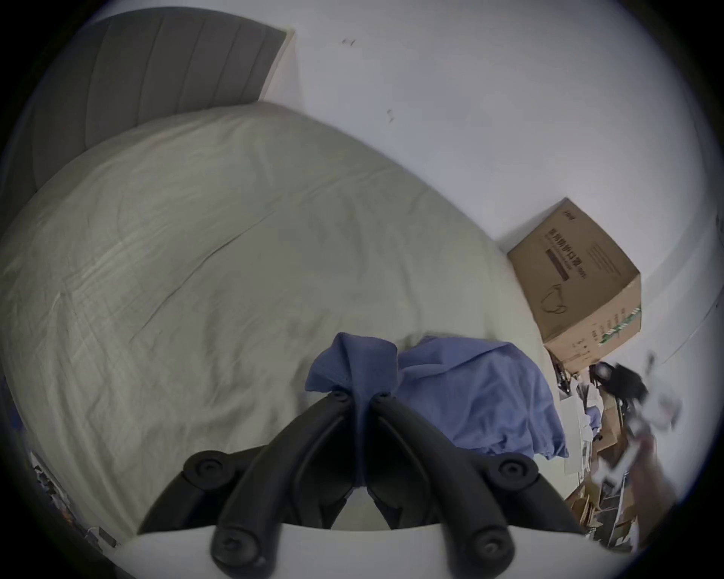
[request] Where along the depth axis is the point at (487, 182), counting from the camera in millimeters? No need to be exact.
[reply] 805mm
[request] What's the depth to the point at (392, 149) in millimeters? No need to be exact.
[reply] 804mm
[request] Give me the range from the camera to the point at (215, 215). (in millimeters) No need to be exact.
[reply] 220mm
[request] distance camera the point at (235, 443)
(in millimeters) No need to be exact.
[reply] 117mm
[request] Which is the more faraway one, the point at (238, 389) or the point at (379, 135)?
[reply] The point at (379, 135)
